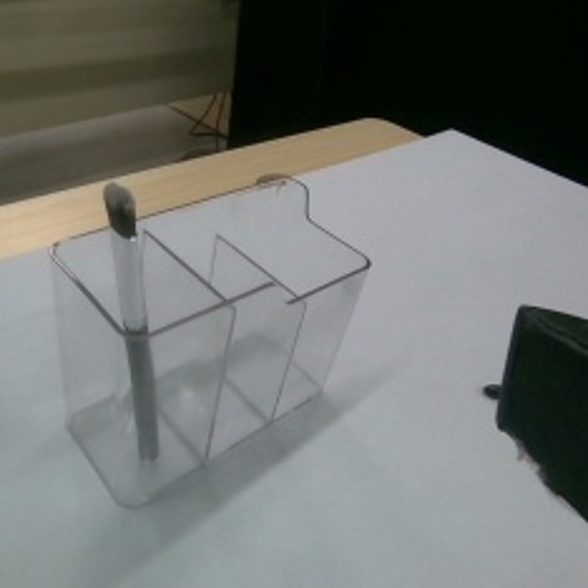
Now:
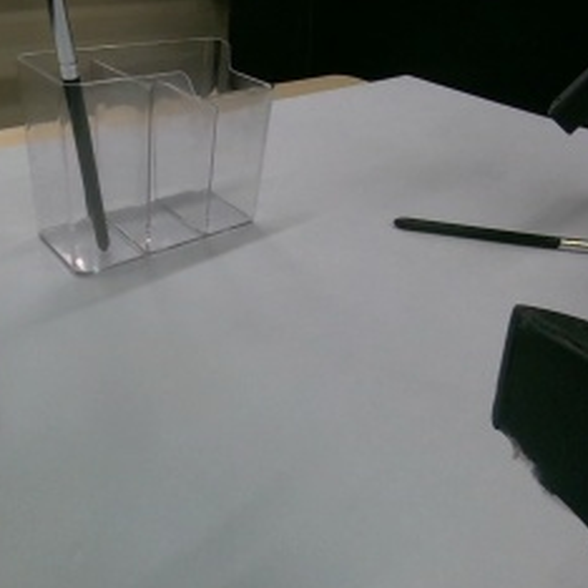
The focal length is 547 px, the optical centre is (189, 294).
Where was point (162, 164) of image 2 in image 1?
[235, 379]
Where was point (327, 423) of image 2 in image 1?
out of view
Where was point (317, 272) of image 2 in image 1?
[408, 484]
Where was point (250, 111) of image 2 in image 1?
[339, 302]
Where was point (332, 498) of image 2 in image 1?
out of view
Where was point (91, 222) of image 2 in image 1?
[146, 456]
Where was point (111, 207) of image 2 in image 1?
[171, 436]
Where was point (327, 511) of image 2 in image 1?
out of view
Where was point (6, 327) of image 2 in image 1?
out of view
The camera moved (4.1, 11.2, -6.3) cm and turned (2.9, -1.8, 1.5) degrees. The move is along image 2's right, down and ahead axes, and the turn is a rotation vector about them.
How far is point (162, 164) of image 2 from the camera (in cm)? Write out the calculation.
In image 1: (235, 379)
Lens distortion: small
Without the rotation = (235, 379) rotated by (-2.9, 1.8, -1.5) degrees = (255, 406)
Parallax in y = 406 - 164 = 242 px
Pixels from centre = 406 - 294 = 112 px
Depth = (focal length * move down - pixels from centre * move ahead) / parallax = (547 * 11.2 - 112 * (-6.3)) / 242 = (6126.4 - (-705.6)) / 242 = 6832 / 242 = 28.2 cm
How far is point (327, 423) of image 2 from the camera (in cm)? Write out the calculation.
In image 1: out of view, so can't triangulate
Depth ≈ 22.0 cm
